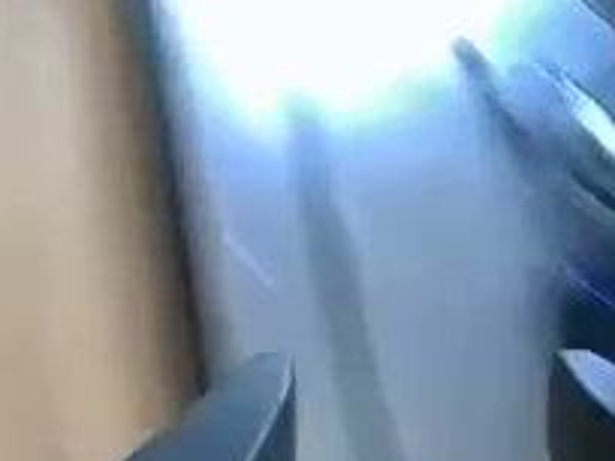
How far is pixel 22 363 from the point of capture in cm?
46.3

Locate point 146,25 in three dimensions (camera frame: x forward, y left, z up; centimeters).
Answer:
(64.2, 10.5, 13.4)

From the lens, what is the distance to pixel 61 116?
54.7 centimetres

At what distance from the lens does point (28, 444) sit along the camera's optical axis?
1.472ft

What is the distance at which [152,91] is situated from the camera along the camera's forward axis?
2.039ft

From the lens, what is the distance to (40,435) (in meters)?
0.455

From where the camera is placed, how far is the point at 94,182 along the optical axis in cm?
54.8

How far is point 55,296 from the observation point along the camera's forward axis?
19.49 inches

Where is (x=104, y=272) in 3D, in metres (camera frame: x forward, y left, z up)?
(0.528, 0.108, -0.023)

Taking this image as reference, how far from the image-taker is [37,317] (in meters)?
0.481

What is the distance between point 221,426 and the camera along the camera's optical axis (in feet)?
0.278
